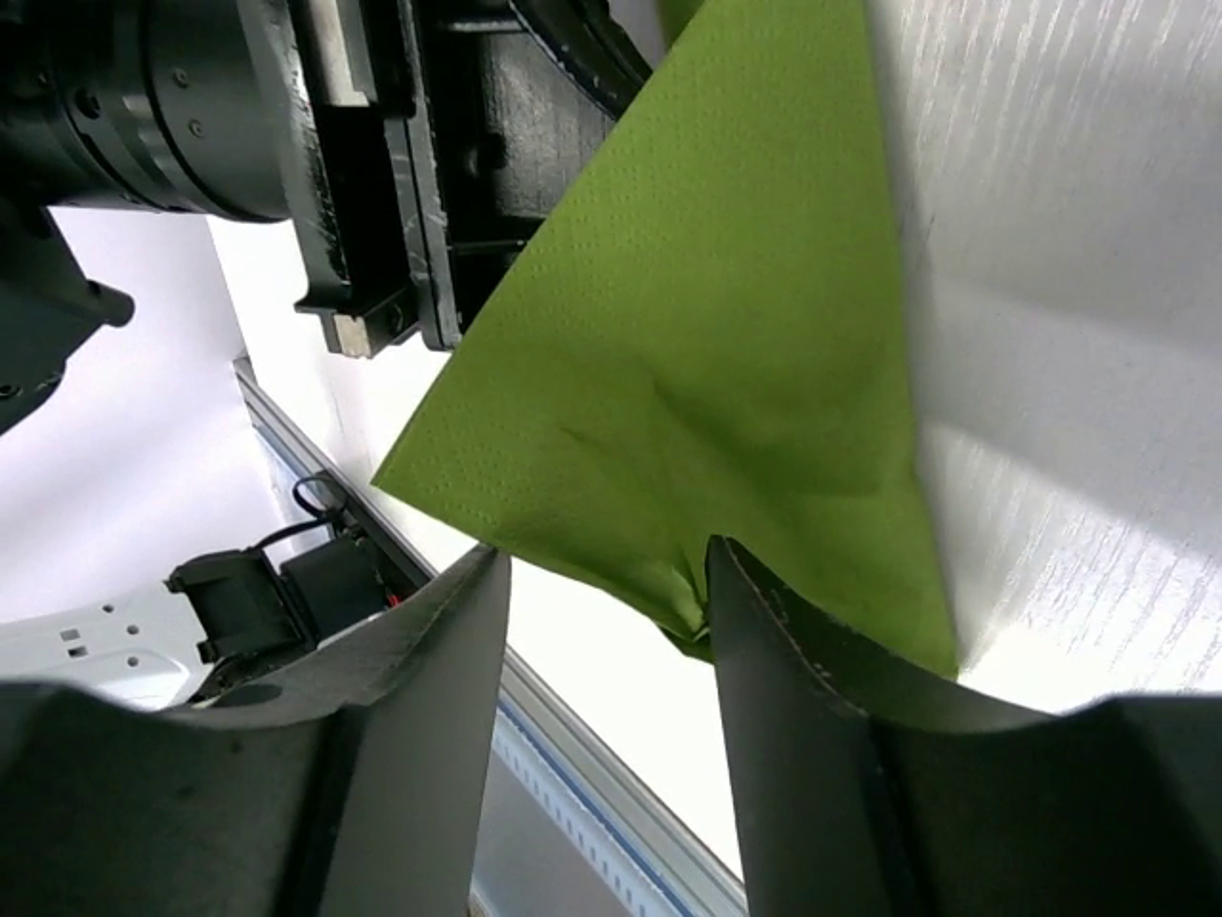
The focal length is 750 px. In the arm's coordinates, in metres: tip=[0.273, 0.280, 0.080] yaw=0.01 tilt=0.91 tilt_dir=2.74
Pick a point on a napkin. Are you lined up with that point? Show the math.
Napkin: at (709, 362)
Spot straight below the gripper: (618, 550)
Offset right in the image ≈ -0.002 m
Offset up in the image ≈ 0.034 m
Image right, in the arm's axes = (cos(yaw), sin(yaw)) = (cos(0.01), sin(0.01)) = (1.000, 0.010)
Image up, in the arm's axes = (-sin(yaw), cos(yaw)) = (-0.010, 1.000)
Move = offset right × image right + offset up × image up = -0.002 × (1.000, 0.010) + 0.034 × (-0.010, 1.000) = (-0.002, 0.034) m
Target = tip + move = (0.273, 0.280) + (-0.002, 0.034) = (0.271, 0.314) m
Distance to move = √((-0.002)² + 0.034²) = 0.034 m
Lined up (within 0.02 m)? 0.034 ≥ 0.02, so no
